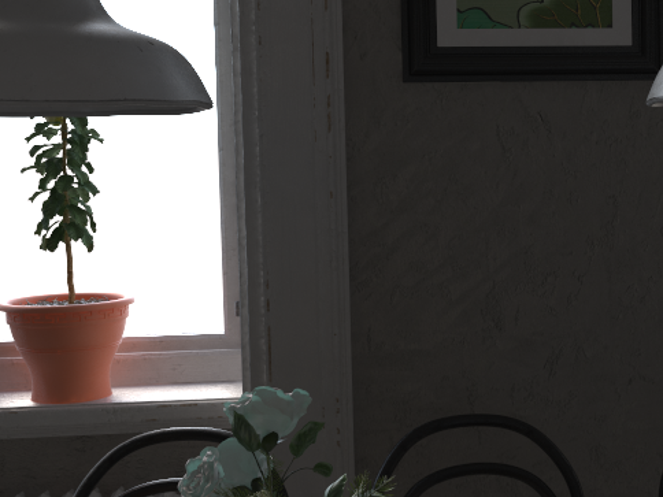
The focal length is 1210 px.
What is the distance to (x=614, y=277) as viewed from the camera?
237 centimetres

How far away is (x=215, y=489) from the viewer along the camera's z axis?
1289 mm

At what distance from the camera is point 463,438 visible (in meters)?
2.40

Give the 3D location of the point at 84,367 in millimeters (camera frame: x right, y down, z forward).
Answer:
(-498, 243, 2600)

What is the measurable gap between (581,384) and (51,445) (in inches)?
43.4

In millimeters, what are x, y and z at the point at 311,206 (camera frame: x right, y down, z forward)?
(-36, -81, 2344)

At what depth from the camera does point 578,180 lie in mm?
2355

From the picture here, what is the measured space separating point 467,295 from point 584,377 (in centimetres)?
29

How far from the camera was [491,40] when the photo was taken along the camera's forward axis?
91.8 inches

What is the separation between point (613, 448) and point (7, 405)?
1230 mm

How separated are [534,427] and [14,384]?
1.19 m

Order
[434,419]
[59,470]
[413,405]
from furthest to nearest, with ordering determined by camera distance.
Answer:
[59,470], [413,405], [434,419]

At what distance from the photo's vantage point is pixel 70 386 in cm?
260

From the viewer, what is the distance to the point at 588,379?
2.38 m

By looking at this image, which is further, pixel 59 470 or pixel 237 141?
pixel 59 470

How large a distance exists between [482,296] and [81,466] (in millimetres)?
921

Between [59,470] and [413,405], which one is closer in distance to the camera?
[413,405]

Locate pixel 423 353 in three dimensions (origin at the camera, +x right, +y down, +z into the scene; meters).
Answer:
(0.18, 0.21, 2.39)

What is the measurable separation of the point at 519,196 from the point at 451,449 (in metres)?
0.52

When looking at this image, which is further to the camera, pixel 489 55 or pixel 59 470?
pixel 59 470

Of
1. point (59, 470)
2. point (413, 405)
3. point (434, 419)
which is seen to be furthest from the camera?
point (59, 470)

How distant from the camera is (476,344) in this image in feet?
7.82

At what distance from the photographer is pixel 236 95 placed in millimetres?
2358
